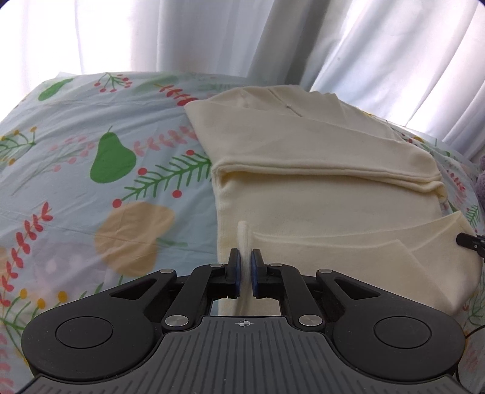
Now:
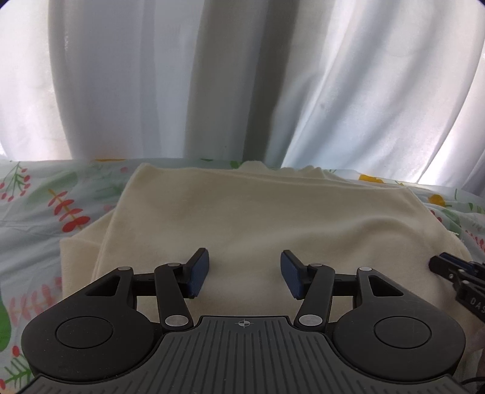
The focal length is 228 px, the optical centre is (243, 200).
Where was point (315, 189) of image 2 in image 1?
[332, 103]
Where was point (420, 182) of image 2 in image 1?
[407, 126]
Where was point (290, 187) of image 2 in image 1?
[318, 98]
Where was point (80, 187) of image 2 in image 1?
[184, 81]
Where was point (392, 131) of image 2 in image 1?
[384, 83]
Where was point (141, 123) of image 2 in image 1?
[222, 51]
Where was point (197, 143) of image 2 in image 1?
[259, 68]
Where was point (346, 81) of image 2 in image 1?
[354, 45]
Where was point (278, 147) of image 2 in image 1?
[308, 79]
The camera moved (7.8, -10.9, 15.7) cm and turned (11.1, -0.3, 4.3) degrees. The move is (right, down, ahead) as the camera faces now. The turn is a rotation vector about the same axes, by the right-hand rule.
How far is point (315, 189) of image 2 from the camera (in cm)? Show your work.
Match in image 1: (332, 103)
Lens distortion: too large to triangulate
Depth ≈ 25.4 cm
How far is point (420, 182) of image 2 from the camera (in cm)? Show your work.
Match in image 1: (407, 126)
Lens distortion: too large to triangulate
Depth ≈ 39.4 cm
